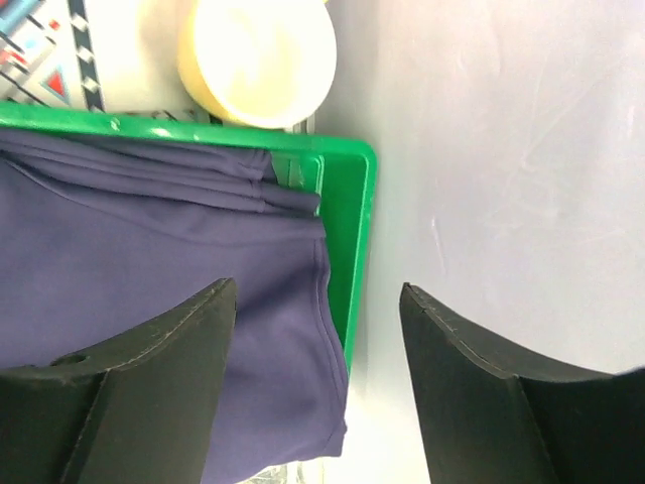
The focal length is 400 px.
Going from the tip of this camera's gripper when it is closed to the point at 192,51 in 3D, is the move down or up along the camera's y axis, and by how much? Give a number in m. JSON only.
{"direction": "up", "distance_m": 0.116}

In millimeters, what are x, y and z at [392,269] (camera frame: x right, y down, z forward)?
(57, 24, 332)

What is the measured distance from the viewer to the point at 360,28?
0.32 m

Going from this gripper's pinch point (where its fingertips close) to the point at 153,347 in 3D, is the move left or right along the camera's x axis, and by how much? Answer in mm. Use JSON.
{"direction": "left", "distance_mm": 33}

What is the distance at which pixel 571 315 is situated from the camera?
209 mm

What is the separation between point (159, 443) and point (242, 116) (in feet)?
0.59

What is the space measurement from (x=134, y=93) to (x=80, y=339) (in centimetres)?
17.3

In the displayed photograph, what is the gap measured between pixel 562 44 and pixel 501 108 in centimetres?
4.2

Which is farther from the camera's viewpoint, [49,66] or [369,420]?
[369,420]

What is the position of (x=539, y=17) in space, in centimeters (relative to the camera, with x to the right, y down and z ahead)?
(11.1, -11.5, 20.0)

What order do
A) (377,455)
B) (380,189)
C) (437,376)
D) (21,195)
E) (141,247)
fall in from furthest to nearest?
(377,455) → (380,189) → (141,247) → (21,195) → (437,376)

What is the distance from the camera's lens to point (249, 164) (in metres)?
0.29

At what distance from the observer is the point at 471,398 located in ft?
0.25

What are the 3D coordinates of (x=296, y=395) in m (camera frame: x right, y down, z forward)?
(-0.020, 0.115, 0.295)

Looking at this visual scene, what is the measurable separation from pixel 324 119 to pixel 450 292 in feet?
0.67

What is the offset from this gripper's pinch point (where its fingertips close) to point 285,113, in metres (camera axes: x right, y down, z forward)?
(-0.020, -0.093, 0.082)

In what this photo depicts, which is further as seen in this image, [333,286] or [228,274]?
[333,286]

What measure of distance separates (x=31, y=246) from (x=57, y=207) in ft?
0.09

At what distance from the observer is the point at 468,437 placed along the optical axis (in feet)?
0.25

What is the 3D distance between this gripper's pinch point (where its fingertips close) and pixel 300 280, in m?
0.16

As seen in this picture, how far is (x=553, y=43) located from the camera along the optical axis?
196 millimetres

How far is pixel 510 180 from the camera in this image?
8.98 inches

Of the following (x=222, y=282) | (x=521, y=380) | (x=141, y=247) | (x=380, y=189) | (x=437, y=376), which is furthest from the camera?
(x=380, y=189)

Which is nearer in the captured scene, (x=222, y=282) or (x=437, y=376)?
(x=437, y=376)

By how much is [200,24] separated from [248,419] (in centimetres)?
24.8

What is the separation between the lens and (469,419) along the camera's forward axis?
0.08 meters

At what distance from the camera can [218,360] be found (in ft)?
0.40
